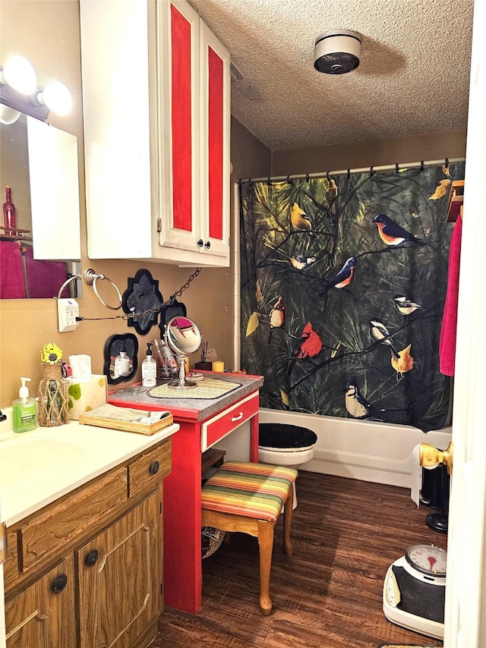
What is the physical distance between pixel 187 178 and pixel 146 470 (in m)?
1.22

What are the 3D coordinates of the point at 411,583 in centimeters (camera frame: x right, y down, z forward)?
(71, 109, 184)

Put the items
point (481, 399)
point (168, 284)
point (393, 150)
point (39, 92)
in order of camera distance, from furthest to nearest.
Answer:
point (393, 150), point (168, 284), point (39, 92), point (481, 399)

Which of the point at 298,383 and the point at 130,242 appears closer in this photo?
the point at 130,242

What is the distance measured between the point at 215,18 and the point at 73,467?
1.94 meters

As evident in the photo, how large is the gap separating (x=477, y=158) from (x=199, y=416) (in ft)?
4.17

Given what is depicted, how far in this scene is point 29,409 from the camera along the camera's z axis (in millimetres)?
1445

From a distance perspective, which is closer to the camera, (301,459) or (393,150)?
(301,459)

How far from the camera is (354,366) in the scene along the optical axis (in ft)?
9.77

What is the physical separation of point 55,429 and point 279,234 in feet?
6.91

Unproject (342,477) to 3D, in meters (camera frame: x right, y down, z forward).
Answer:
(0.69, 1.06, 3.03)

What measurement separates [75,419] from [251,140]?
8.50ft

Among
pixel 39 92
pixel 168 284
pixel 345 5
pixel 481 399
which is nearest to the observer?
pixel 481 399

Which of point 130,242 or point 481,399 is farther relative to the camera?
point 130,242

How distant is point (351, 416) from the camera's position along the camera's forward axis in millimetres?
3021

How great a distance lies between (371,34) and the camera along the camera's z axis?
2057 millimetres

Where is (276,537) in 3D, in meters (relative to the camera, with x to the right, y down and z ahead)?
(0.18, 1.11, 2.28)

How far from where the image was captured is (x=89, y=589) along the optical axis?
1.20 metres

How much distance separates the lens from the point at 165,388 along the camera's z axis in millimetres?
1970

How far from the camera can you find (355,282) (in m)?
2.94

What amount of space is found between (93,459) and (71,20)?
1655 mm

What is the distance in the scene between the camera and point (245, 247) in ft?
10.6

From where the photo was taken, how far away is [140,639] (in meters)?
1.46
